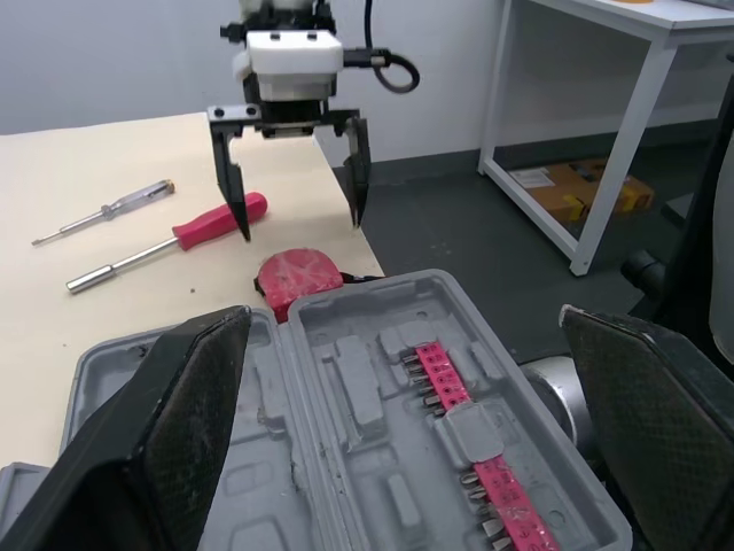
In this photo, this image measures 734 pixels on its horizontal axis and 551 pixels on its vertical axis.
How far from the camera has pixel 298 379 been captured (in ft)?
0.83

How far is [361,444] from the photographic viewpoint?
0.773 ft

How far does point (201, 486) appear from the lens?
0.229 feet

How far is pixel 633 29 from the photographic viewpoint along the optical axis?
2.925 feet

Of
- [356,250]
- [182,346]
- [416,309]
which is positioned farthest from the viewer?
[356,250]

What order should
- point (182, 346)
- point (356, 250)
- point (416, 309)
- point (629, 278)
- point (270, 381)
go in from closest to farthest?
point (182, 346), point (270, 381), point (416, 309), point (356, 250), point (629, 278)

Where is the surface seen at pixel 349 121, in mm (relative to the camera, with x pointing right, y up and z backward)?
(-14, 107, -303)

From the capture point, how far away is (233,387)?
87mm

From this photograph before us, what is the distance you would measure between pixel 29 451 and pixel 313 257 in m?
0.20

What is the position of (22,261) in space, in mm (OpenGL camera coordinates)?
(-286, 15, -360)

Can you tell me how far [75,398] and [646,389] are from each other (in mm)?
272

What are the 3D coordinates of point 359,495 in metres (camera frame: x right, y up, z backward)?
(-0.005, -0.106, -0.217)

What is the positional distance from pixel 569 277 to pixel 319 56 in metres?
1.13

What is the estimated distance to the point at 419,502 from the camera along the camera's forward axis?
0.22 m

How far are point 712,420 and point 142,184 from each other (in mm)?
492

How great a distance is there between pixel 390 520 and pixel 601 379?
15.9cm

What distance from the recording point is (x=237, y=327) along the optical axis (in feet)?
0.30

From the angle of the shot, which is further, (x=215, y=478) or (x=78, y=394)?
(x=78, y=394)

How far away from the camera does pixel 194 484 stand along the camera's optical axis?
67 mm

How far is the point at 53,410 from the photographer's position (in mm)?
255

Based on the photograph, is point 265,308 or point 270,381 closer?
point 270,381

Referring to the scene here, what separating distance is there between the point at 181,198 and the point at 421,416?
1.041 ft

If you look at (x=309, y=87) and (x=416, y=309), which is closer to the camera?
(x=309, y=87)
